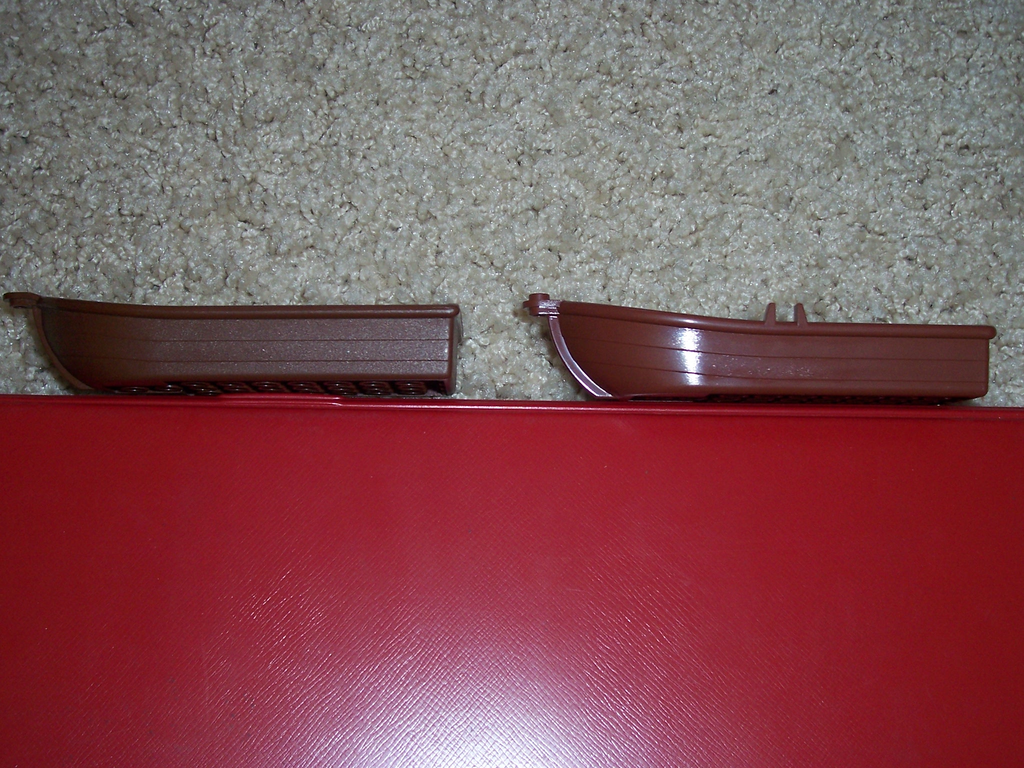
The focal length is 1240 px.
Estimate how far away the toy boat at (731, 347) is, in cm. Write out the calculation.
Endpoints: (556, 344), (988, 364)
Physical size ~ 10.5 cm
Size in pixels = sqrt((988 - 556)**2 + (364 - 344)**2) = 432 px
Depth = focal length * physical size / size in pixels = 1240 * 10.5 / 432 = 30.1 cm
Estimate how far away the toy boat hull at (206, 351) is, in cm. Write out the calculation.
Endpoints: (42, 342), (455, 354)
Physical size ~ 9.6 cm
Size in pixels = sqrt((455 - 42)**2 + (354 - 342)**2) = 413 px
Depth = focal length * physical size / size in pixels = 1240 * 9.6 / 413 = 28.8 cm
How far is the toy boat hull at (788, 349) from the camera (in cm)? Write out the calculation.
Endpoints: (554, 343), (989, 364)
Physical size ~ 10.5 cm
Size in pixels = sqrt((989 - 554)**2 + (364 - 343)**2) = 436 px
Depth = focal length * physical size / size in pixels = 1240 * 10.5 / 436 = 29.9 cm
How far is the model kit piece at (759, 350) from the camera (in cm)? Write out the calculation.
Endpoints: (554, 344), (988, 365)
Physical size ~ 10.5 cm
Size in pixels = sqrt((988 - 554)**2 + (365 - 344)**2) = 435 px
Depth = focal length * physical size / size in pixels = 1240 * 10.5 / 435 = 29.9 cm
